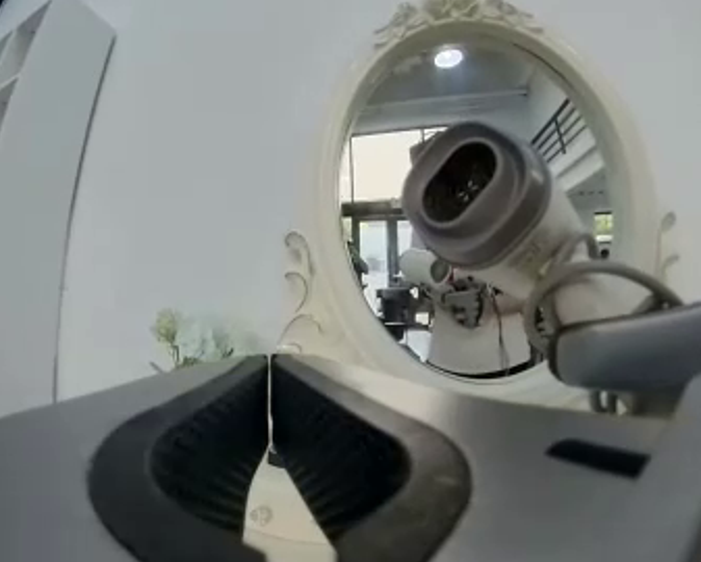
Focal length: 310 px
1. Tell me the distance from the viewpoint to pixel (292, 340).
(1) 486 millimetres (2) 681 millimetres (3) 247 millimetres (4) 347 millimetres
(1)
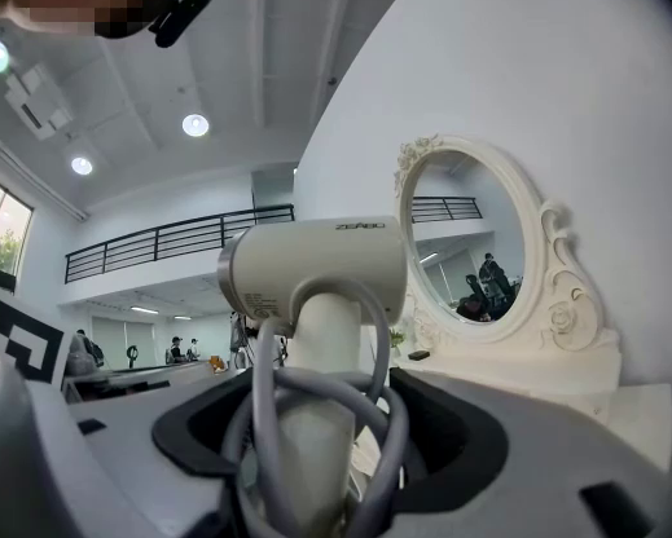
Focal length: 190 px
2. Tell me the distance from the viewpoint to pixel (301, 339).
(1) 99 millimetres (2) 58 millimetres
(1)
